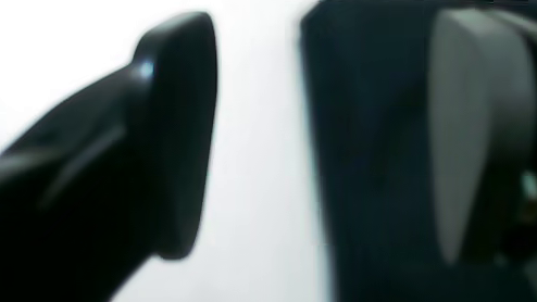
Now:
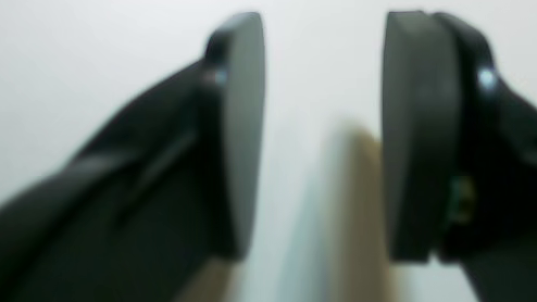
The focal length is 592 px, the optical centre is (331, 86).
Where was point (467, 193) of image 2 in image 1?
on the gripper
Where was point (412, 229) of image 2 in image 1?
on the gripper
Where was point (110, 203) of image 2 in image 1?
on the gripper
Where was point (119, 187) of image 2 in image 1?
on the gripper
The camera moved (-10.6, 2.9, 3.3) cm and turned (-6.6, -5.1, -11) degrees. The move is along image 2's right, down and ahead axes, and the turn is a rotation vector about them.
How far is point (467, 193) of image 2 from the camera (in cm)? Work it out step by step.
In image 1: it moves with the camera, so can't triangulate
Depth by eye ≈ 9.1 cm
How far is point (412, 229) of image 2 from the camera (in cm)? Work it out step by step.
In image 1: it moves with the camera, so can't triangulate
Depth by eye ≈ 9.5 cm
